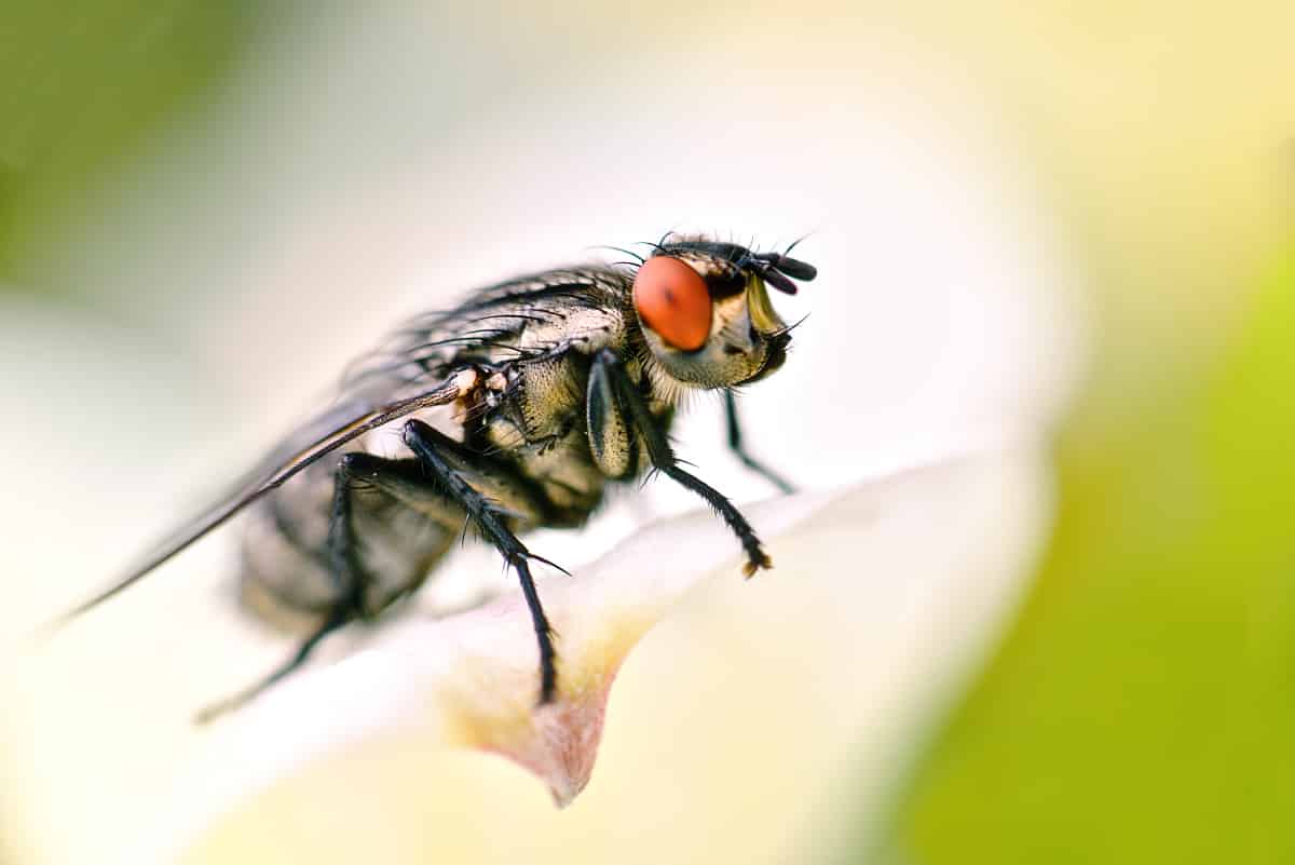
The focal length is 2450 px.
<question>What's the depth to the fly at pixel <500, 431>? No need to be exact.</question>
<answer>3 cm</answer>
